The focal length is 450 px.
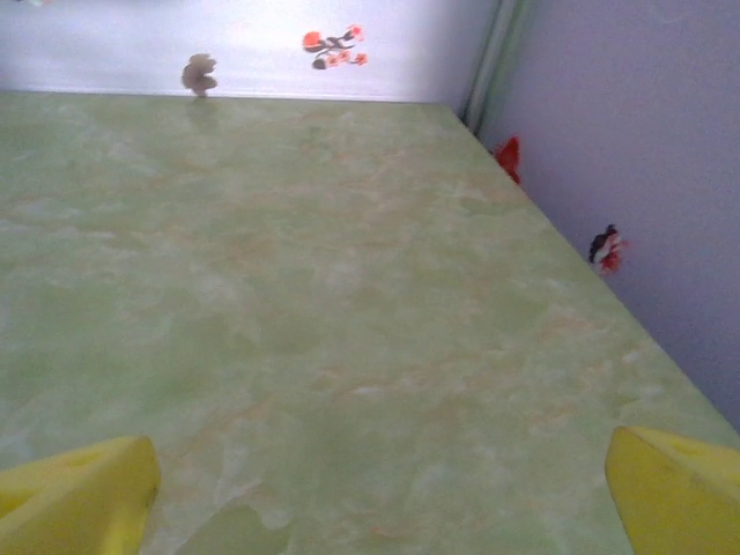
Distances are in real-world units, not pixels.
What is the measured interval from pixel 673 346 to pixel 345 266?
0.263 metres

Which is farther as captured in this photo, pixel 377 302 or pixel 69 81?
pixel 69 81

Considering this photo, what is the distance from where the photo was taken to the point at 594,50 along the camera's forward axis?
1.293ft

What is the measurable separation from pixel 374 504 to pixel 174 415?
0.340 ft

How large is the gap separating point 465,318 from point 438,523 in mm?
130

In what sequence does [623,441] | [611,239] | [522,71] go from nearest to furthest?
[623,441], [611,239], [522,71]

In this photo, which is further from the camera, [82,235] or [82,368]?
[82,235]

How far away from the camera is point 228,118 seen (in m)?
0.435

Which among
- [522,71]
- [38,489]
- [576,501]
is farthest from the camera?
[522,71]

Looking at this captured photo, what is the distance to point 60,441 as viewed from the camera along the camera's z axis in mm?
198

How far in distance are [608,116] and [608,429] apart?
27.5cm

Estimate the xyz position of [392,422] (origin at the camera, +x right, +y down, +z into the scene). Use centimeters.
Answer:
(1.0, 7.4, 23.2)

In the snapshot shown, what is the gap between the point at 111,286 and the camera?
266mm

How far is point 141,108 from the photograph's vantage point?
42.2 cm

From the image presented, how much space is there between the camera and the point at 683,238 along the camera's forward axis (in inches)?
13.25

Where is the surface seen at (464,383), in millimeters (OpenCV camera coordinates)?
(52, 60, 257)

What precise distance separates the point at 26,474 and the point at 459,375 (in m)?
0.218

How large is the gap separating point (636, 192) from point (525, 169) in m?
0.144

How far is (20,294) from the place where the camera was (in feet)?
0.823

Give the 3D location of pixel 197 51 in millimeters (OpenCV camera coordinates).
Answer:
(-170, -220, 432)

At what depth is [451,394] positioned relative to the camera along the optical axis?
0.250 metres

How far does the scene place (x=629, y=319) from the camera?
320 mm

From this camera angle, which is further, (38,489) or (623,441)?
(623,441)
